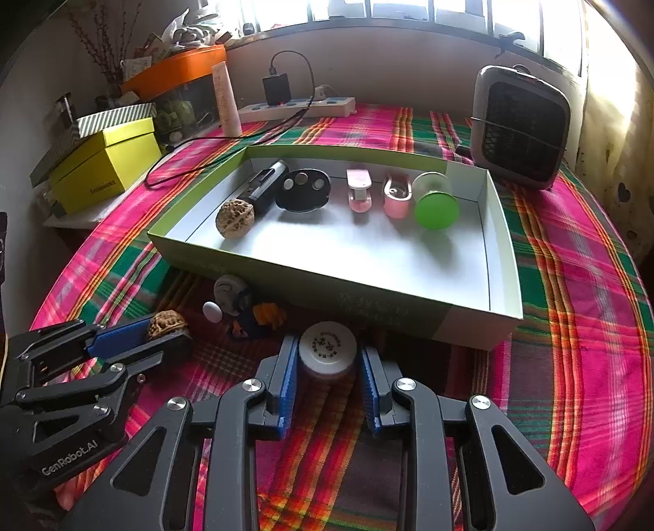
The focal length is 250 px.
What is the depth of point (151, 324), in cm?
12.1
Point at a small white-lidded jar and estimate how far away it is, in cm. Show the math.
Location: (327, 349)
Edges: (328, 321), (328, 380)
Apparent size = 380 - 321 = 59 px
Physical size ≈ 2.7 cm
Depth = focal length × physical size / apparent size = 250 × 2.7 / 59 = 11.4 cm
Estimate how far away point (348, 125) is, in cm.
34.4
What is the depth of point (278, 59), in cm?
43.7
